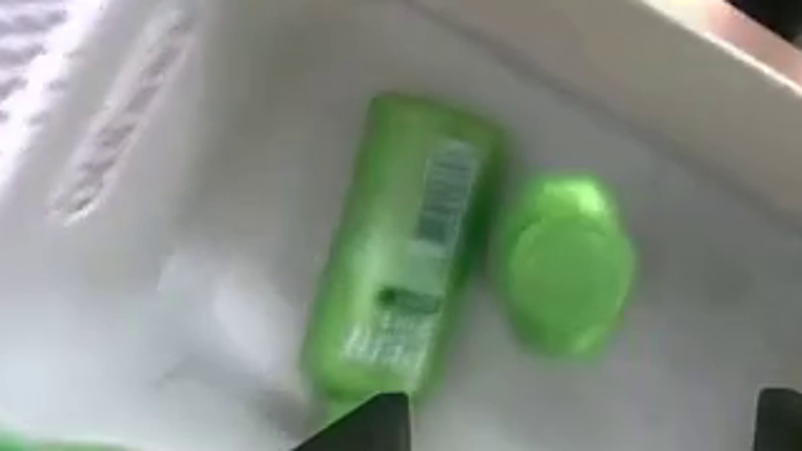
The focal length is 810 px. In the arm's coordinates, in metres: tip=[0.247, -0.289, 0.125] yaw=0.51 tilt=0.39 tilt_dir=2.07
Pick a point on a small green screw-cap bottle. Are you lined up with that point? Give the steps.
Small green screw-cap bottle: at (567, 256)
Where the gripper would land: (555, 355)
Error right in the image ≈ -0.002 m
Error up in the image ≈ 0.024 m
Image right, in the arm's axes = (cos(yaw), sin(yaw)) = (cos(0.51), sin(0.51)) = (0.873, 0.488)
Image up, in the arm's axes = (-sin(yaw), cos(yaw)) = (-0.488, 0.873)
Move = error right * image right + error up * image up = -0.002 * (0.873, 0.488) + 0.024 * (-0.488, 0.873) = (-0.013, 0.020) m
Target = tip + move = (0.247, -0.289) + (-0.013, 0.020) = (0.234, -0.269) m
Length of the move = sqrt((-0.013)^2 + 0.020^2) = 0.024 m
Lined up (within 0.02 m)? 0.024 >= 0.02, so no
